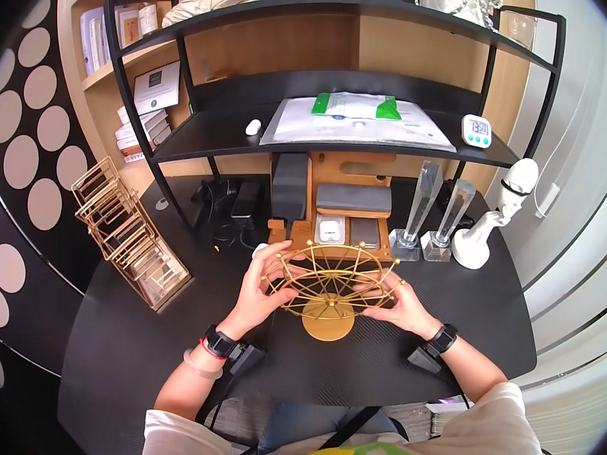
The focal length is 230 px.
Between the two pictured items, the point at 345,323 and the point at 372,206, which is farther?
the point at 372,206

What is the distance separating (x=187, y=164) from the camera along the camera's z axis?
28.52 inches

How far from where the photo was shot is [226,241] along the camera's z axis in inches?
20.72

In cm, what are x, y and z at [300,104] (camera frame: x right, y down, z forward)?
(-0.8, -26.4, 44.9)

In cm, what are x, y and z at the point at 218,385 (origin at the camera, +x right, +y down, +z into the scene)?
(-14.8, 26.7, 30.8)

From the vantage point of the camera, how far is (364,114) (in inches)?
15.61

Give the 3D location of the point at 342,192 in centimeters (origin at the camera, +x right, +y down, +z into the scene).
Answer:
(8.1, -7.4, 48.7)

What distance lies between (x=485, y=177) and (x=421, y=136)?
570mm

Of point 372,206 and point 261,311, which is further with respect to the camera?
point 372,206

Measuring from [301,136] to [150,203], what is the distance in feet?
1.96

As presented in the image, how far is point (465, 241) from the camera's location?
450 mm

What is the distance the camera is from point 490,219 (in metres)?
0.37

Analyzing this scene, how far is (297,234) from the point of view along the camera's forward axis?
1.697ft

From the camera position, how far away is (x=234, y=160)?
0.76 m

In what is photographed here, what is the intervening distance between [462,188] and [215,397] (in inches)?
23.04

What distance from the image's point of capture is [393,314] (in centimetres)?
32.1

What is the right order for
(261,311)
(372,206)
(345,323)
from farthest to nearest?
(372,206) > (345,323) > (261,311)

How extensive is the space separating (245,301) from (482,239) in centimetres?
51.0

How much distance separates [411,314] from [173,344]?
48.4cm

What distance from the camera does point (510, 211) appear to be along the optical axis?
1.055ft

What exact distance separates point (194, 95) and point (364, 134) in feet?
1.57

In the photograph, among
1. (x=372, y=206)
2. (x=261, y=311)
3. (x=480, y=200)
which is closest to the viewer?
(x=261, y=311)
